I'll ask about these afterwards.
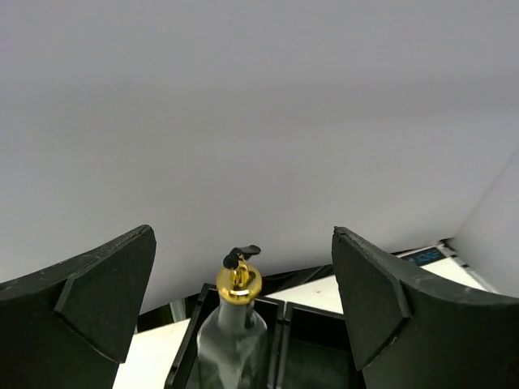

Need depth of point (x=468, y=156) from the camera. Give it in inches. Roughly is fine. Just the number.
22
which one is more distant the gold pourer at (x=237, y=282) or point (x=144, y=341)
point (x=144, y=341)
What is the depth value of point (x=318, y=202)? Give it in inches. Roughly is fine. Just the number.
20
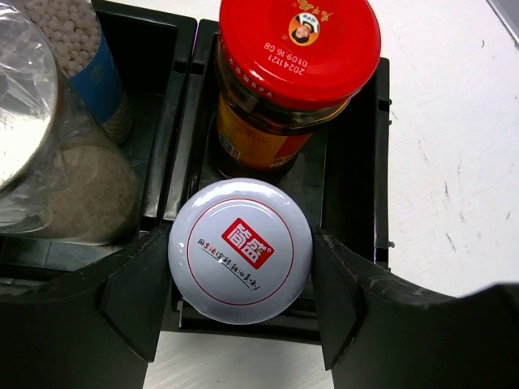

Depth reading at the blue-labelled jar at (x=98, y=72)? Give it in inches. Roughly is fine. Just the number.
6
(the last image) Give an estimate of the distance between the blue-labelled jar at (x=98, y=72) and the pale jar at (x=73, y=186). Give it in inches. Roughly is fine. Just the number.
3
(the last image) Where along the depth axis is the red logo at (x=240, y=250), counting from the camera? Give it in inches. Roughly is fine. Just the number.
5
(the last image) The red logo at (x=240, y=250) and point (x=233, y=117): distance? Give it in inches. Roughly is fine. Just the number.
3
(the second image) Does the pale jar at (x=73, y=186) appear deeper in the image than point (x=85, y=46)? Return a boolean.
false
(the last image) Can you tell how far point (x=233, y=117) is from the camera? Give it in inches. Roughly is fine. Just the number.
6
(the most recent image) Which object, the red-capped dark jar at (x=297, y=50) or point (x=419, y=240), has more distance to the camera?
point (x=419, y=240)
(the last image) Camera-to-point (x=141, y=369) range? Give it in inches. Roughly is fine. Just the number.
4
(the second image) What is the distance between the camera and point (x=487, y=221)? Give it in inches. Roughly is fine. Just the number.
11
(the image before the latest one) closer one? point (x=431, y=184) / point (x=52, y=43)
point (x=52, y=43)
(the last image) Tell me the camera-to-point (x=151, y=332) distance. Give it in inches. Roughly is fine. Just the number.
4
